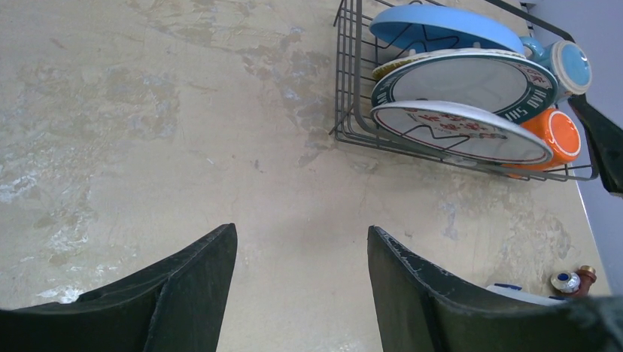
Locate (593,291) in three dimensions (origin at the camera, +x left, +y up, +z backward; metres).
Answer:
(-0.512, -0.210, -0.574)

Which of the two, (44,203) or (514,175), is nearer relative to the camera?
(44,203)

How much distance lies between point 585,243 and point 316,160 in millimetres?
556

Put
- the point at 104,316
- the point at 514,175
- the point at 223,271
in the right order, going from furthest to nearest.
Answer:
the point at 514,175 > the point at 223,271 > the point at 104,316

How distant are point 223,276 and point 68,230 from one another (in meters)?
0.27

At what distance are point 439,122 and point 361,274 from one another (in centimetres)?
20.7

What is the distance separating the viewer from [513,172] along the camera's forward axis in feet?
1.70

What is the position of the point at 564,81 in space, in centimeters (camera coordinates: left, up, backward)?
(-35.3, 13.2, -44.1)

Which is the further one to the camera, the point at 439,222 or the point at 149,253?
the point at 439,222

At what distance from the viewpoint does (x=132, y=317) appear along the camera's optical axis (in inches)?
2.54

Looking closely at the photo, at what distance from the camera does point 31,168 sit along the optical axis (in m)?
0.31

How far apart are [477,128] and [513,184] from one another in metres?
0.32

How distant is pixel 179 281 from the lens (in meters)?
0.09

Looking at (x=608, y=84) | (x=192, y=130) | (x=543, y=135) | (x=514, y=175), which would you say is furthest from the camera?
(x=608, y=84)

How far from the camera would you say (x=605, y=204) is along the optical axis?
627mm

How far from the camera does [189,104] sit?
375mm

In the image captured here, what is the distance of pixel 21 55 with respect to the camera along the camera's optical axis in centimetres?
32.4

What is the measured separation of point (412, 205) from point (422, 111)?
0.617 feet

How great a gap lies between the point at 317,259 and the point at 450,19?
0.998ft

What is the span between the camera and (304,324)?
1.201ft

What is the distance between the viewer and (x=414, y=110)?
0.31 m

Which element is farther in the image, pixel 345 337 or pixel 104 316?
pixel 345 337

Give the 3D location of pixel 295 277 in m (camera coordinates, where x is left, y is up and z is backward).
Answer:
(0.019, -0.118, -0.375)
